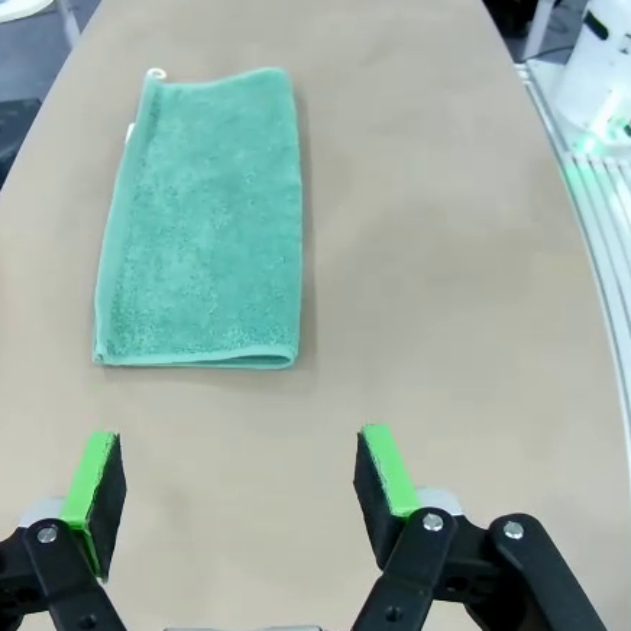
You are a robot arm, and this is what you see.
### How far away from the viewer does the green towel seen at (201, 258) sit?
~440 millimetres

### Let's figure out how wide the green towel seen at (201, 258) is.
~173 millimetres

